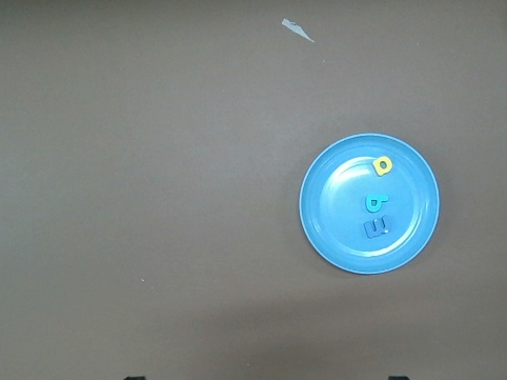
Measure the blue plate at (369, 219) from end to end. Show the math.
Actual size ~ 19.6 cm
Edges: (369, 134), (369, 273)
Size in pixels = 273 - 134 = 139 px
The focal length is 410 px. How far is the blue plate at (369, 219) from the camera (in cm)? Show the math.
Depth = focal length * actual size / size in pixels = 410 * 19.6 / 139 = 57.8 cm
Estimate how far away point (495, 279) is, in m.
0.60
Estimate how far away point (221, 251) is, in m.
0.60
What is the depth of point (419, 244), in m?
0.58
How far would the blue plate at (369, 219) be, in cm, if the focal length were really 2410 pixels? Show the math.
Depth = focal length * actual size / size in pixels = 2410 * 19.6 / 139 = 339.8 cm
